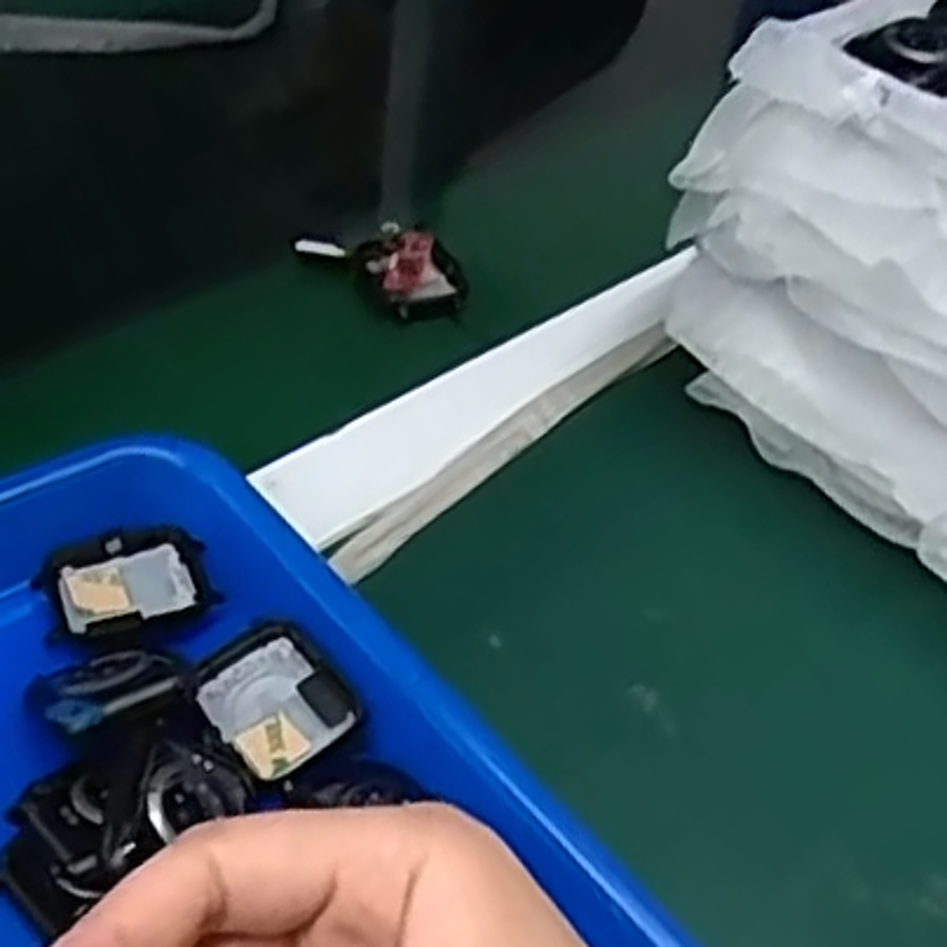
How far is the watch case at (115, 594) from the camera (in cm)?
38.5
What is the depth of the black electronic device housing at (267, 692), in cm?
36.0
